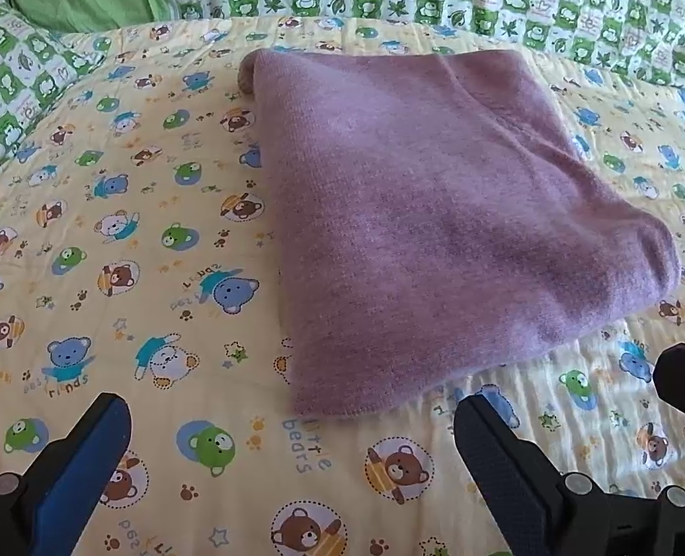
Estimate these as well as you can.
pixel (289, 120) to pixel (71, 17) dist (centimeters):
48
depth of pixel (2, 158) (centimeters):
31
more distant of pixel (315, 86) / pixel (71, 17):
pixel (71, 17)
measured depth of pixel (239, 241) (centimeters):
26
